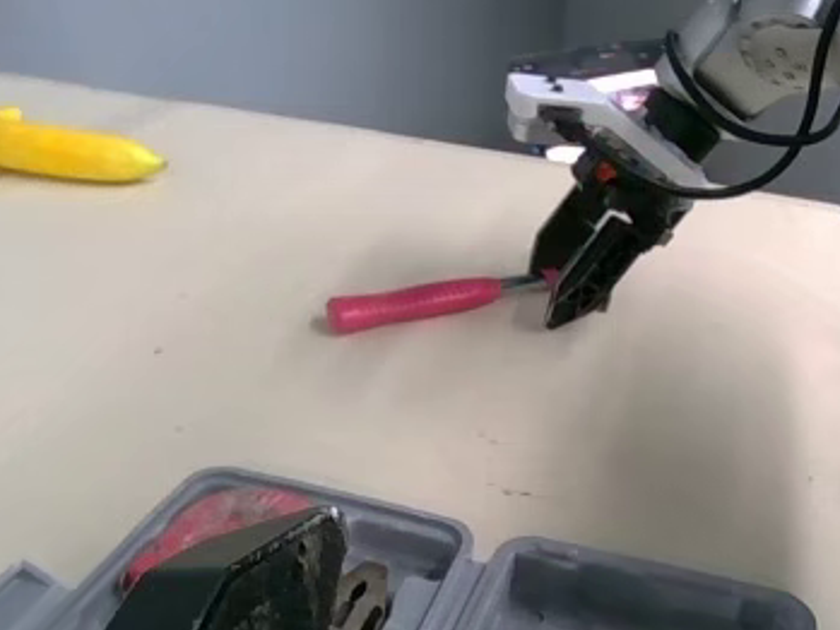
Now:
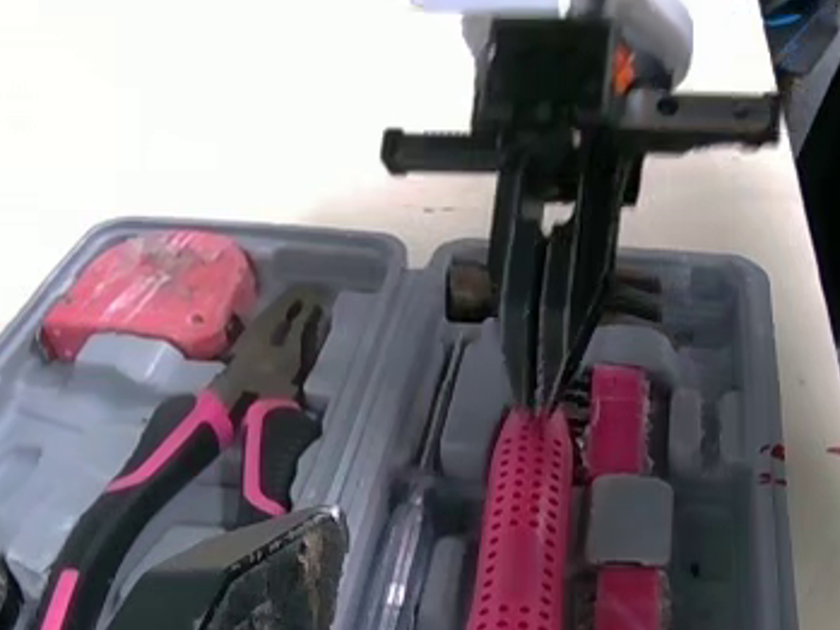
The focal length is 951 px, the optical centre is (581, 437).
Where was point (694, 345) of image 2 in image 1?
out of view
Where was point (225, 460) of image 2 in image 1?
out of view
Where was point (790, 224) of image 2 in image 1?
out of view
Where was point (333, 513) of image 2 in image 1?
on the gripper
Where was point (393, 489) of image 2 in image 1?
out of view
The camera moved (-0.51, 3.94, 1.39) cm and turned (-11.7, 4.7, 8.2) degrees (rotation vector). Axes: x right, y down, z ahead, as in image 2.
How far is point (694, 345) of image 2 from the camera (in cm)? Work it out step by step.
In image 1: out of view, so can't triangulate
Depth ≈ 30.9 cm
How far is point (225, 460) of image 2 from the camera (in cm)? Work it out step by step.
In image 1: out of view, so can't triangulate
Depth ≈ 25.9 cm
